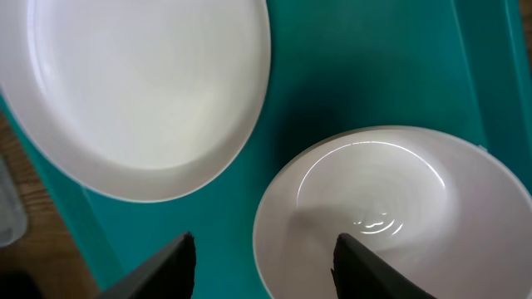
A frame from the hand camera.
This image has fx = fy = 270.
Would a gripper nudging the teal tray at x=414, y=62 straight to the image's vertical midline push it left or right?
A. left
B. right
A
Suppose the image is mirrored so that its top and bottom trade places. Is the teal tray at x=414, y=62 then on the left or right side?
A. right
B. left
A
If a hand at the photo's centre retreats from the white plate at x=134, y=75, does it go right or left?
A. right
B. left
A
